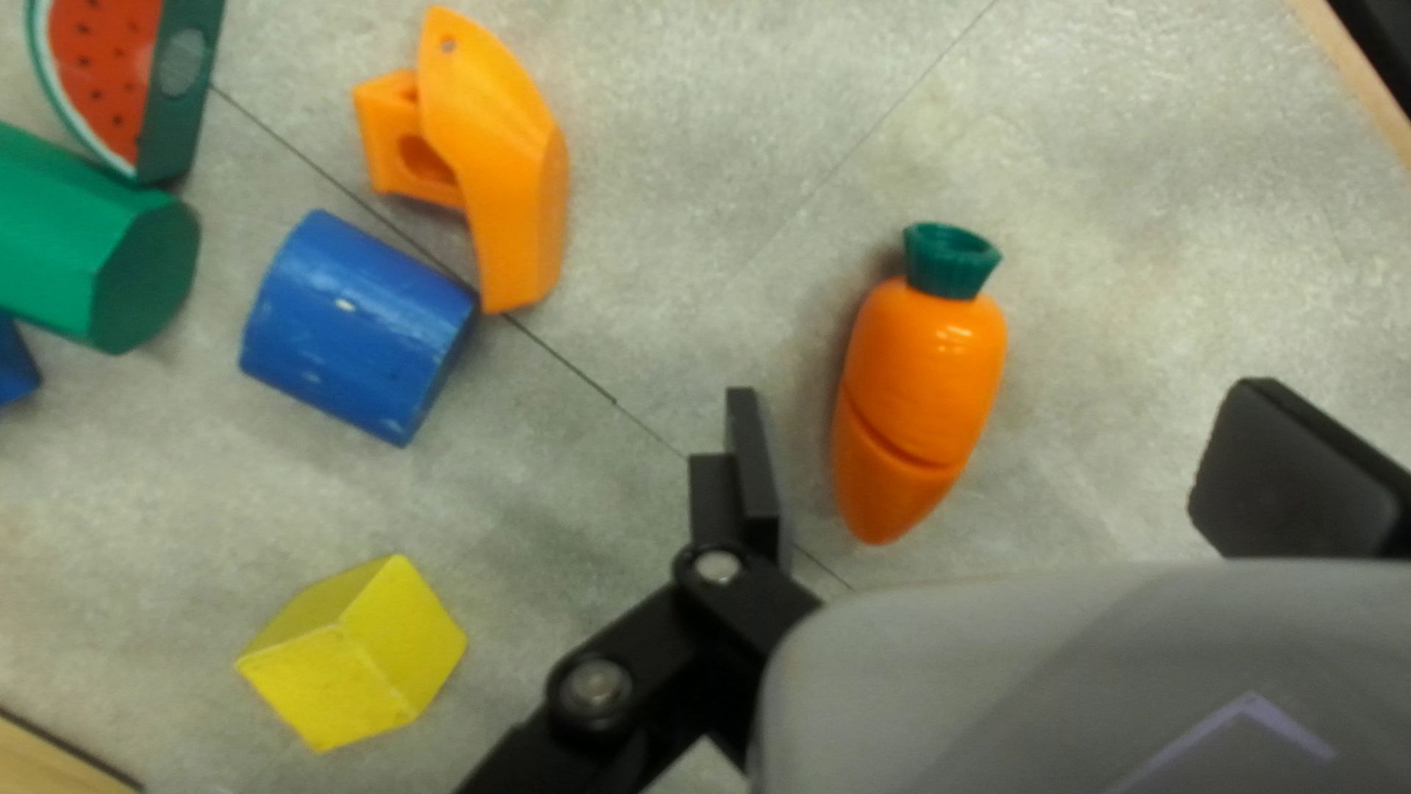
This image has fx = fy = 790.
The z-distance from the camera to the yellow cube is 217 mm.
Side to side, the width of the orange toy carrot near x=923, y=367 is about 33 mm.
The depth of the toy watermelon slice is 158 mm.
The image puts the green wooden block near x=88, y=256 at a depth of 161 mm.
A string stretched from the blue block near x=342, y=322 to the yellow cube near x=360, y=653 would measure 99 mm.
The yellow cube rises 29 mm from the table.
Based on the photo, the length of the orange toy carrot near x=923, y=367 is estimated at 79 mm.
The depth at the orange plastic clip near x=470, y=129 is 152 mm.
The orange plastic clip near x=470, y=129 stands 29 mm high.
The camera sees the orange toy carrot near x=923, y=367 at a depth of 168 mm.
